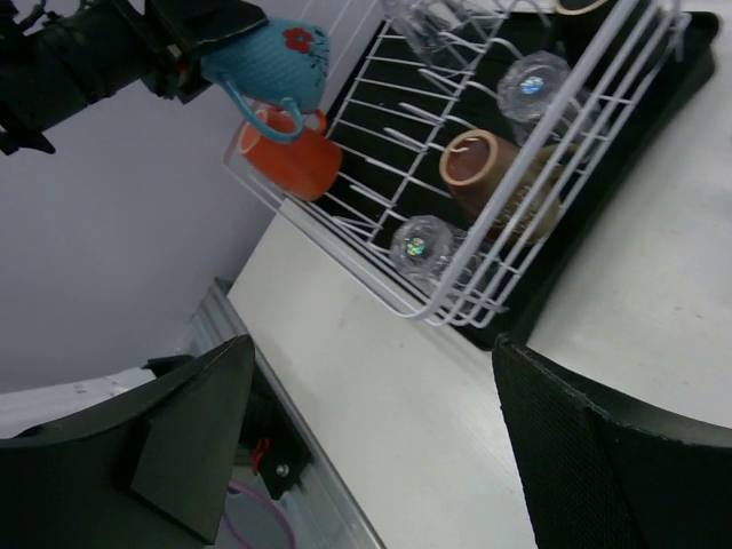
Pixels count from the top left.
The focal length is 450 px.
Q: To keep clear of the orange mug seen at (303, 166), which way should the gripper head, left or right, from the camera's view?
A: right
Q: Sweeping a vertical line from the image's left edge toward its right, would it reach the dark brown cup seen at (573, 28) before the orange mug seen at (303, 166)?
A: no
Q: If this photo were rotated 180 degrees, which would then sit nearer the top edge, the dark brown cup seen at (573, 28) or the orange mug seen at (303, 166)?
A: the orange mug
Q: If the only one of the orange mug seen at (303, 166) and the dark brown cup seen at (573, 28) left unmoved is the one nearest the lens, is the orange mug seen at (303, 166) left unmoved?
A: no
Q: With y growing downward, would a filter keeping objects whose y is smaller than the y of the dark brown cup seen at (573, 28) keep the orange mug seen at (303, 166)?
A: no
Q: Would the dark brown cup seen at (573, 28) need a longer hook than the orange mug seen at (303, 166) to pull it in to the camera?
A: no
